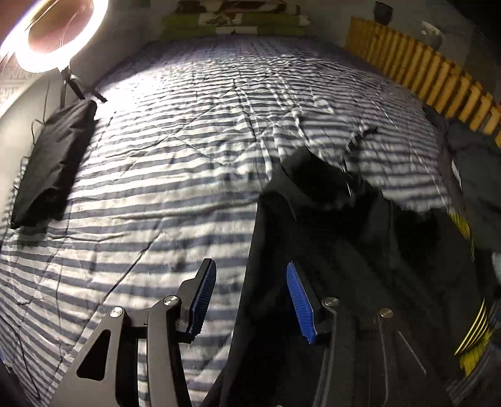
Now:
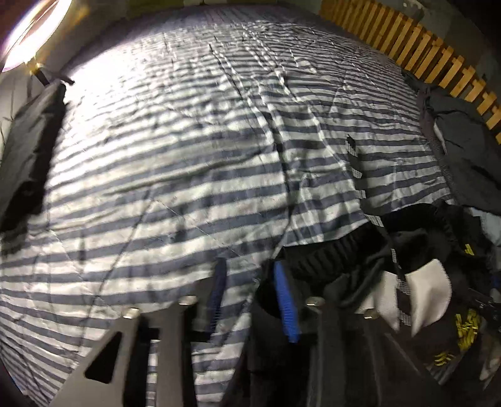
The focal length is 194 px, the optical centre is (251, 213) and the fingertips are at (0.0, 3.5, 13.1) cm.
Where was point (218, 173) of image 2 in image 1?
[222, 214]
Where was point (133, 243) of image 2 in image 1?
[138, 266]
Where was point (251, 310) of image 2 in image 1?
[233, 341]
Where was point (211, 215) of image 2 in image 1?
[210, 253]
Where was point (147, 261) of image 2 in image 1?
[148, 284]
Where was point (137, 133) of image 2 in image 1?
[155, 165]
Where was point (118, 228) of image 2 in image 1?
[127, 250]
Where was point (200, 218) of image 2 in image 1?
[200, 254]
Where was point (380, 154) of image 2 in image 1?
[390, 200]
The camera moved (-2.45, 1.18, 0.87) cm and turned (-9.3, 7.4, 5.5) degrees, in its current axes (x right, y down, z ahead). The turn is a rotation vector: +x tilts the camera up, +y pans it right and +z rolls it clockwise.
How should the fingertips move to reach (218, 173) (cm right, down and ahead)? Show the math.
Match in image 1: (222, 214)
Lens distortion: small
Without the rotation = (222, 214) rotated by (9.3, -7.4, -5.5) degrees = (194, 186)
Disparity in x = 194 - 218 = -24 px
Pixels from centre = 194 - 251 = -57 px
Depth = (focal length · move right - pixels from centre · move ahead) / disparity = (194 · (-2.45) - (-57) · 0.87) / (-24) = (-475.3 - (-49.59)) / (-24) = -425.71 / (-24) = 17.7 cm
Right of the camera = (x - centre x) · depth / focal length = (218 - 251) · 17.7 / 194 = -3.0 cm
Down from the camera = (y - centre y) · depth / focal length = (173 - 213) · 17.7 / 194 = -3.6 cm
From the fingertips = (right, down, depth) - fingertips = (-3.0, -3.6, 17.7) - (0.0, 3.5, 13.1) = (-3.0, -7.1, 4.6) cm
Between the fingers? no
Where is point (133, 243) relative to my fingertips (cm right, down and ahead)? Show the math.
Match in image 1: (138, 266)
Lens distortion: large, but it has little effect on this depth
Without the rotation = (138, 266) rotated by (9.3, -7.4, -5.5) degrees = (111, 249)
Disparity in x = 111 - 133 = -22 px
Pixels from centre = 111 - 251 = -140 px
Depth = (focal length · move right - pixels from centre · move ahead) / disparity = (194 · (-2.45) - (-140) · 0.87) / (-22) = (-475.3 - (-121.8)) / (-22) = -353.5 / (-22) = 16.1 cm
Right of the camera ≈ -11.5 cm
Down from the camera ≈ 2.9 cm
From the fingertips = (right, down, depth) - fingertips = (-11.5, 2.9, 16.1) - (0.0, 3.5, 13.1) = (-11.5, -0.6, 3.0) cm
Between the fingers? no
